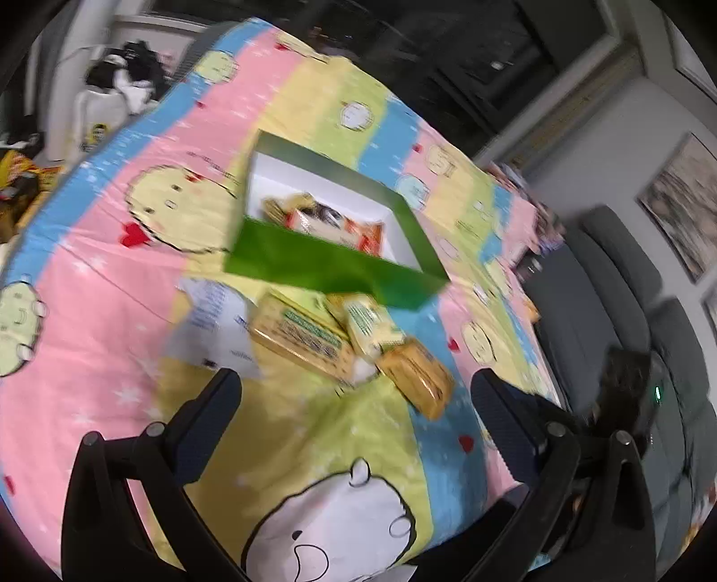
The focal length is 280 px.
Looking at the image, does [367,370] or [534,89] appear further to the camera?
[534,89]

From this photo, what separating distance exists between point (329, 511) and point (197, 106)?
570mm

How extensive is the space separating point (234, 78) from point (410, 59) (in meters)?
1.00

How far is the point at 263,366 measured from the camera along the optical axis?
0.685ft

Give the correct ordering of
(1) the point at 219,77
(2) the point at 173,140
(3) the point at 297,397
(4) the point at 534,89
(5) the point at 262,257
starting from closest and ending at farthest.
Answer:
(3) the point at 297,397, (5) the point at 262,257, (2) the point at 173,140, (1) the point at 219,77, (4) the point at 534,89

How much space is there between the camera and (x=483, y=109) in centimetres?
114.5

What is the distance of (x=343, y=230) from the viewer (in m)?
0.28

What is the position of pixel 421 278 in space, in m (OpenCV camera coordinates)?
(0.073, -0.017, 0.319)

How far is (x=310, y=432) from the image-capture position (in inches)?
7.60

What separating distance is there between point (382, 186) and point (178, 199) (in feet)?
1.02

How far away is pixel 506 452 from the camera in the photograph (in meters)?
0.07

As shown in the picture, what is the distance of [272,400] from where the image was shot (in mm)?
195

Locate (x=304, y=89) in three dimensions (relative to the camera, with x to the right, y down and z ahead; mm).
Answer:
(-112, -419, 446)

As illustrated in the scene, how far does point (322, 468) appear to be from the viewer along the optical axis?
6.93 inches

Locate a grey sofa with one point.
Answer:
(628,286)

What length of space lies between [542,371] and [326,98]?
0.89 meters

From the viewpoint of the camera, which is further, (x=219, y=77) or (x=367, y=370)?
(x=219, y=77)

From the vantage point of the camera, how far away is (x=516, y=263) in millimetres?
930
